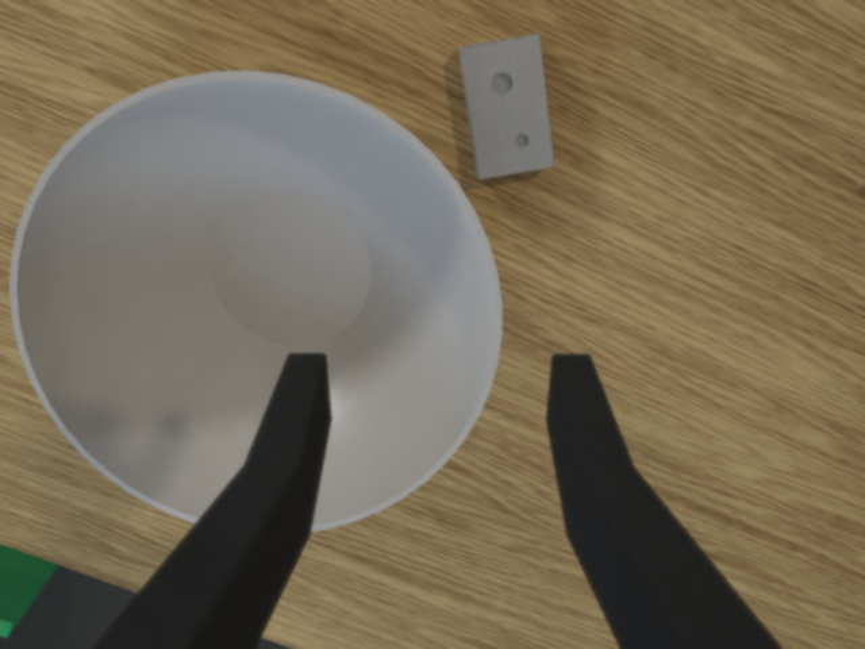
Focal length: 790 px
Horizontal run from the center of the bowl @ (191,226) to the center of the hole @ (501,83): 153 millimetres
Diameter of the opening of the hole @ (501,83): 11 millimetres
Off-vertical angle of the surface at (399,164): 33°
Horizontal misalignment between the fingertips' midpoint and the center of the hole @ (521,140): 49 millimetres
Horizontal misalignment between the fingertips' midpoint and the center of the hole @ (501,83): 56 millimetres
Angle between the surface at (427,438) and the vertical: 18°
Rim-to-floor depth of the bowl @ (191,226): 92 millimetres
